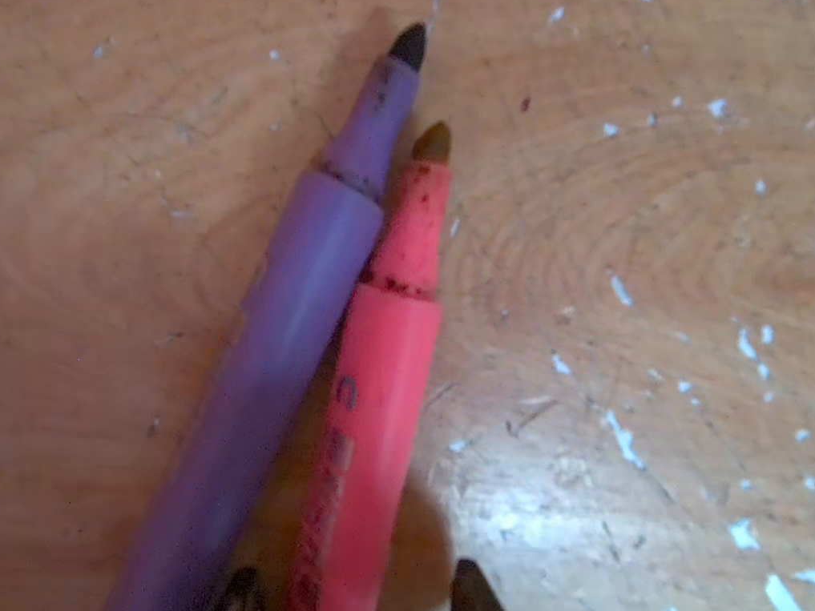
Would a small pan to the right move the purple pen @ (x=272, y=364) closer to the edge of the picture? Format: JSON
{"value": "yes"}

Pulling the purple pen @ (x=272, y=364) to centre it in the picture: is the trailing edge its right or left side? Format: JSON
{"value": "left"}

